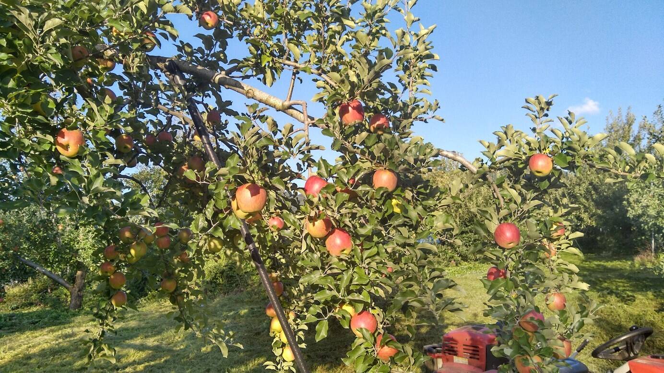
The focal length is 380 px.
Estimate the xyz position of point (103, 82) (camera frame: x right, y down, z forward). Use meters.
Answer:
(-1.12, -0.51, 1.84)

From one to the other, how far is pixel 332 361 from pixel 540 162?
197 inches

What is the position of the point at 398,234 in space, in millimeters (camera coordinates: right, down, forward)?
(300, 216, 1689)

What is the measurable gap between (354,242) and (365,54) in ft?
3.11

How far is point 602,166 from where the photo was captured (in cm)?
156

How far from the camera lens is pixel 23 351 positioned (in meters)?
6.31

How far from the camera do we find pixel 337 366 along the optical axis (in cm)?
551

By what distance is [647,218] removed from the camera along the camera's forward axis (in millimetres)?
9141

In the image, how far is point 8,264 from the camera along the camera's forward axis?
9.74 m

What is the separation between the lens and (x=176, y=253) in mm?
2008

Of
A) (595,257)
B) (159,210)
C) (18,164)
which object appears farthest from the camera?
(595,257)

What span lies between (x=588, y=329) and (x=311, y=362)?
4.80 metres

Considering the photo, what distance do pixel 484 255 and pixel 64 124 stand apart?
6.17 ft

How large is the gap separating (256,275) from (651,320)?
9410mm

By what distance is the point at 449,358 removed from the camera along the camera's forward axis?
11.4 ft

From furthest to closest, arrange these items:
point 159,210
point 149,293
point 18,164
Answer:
point 149,293 > point 159,210 > point 18,164

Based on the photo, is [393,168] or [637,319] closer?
[393,168]

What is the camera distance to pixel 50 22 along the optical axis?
4.42ft

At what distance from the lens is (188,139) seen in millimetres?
2688

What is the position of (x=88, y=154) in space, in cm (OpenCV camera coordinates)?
(-96, -13, 149)

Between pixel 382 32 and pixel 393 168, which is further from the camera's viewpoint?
pixel 382 32

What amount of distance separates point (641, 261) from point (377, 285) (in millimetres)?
15142

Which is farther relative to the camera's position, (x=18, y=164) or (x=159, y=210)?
(x=159, y=210)
